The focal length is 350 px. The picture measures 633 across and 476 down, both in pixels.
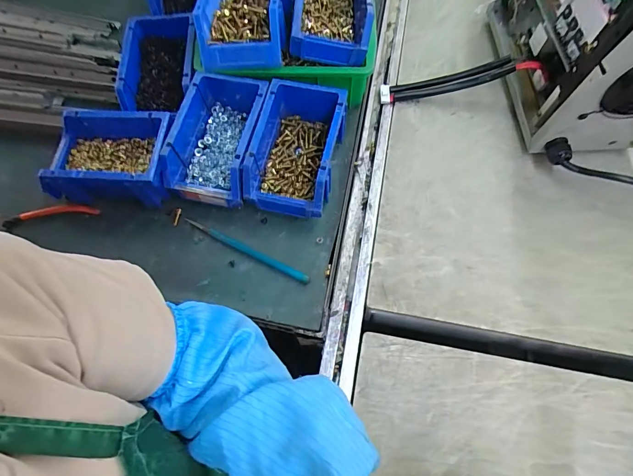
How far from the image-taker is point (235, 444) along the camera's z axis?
242mm

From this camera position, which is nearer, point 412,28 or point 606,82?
point 606,82

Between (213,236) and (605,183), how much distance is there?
0.53 m

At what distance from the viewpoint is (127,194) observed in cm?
45.0

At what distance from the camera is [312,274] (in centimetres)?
42.7

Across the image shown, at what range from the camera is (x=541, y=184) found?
49.0 centimetres

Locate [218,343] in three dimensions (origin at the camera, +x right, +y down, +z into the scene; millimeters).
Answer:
(-82, 89, 294)

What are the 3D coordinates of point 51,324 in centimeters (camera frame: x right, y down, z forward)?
(-14.0, 4.5, 18.4)

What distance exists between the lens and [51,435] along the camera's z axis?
0.17 metres

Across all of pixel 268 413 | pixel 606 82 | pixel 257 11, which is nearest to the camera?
pixel 268 413

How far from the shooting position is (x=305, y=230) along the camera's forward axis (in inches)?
17.81

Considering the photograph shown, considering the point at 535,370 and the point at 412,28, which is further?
the point at 412,28

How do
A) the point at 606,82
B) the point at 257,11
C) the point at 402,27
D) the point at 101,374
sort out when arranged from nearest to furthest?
the point at 101,374 → the point at 606,82 → the point at 257,11 → the point at 402,27

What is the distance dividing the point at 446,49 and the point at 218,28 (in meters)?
0.37

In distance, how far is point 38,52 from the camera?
566mm

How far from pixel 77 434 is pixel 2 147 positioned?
531mm

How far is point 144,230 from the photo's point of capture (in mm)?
465

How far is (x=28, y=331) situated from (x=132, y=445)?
0.294 feet

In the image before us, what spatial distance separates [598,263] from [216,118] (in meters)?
0.54

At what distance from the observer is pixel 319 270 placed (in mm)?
431

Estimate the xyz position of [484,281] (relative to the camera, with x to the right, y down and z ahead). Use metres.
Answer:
(0.212, 0.055, 0.441)

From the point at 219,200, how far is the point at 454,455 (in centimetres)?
39.4

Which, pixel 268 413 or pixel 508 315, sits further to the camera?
pixel 508 315
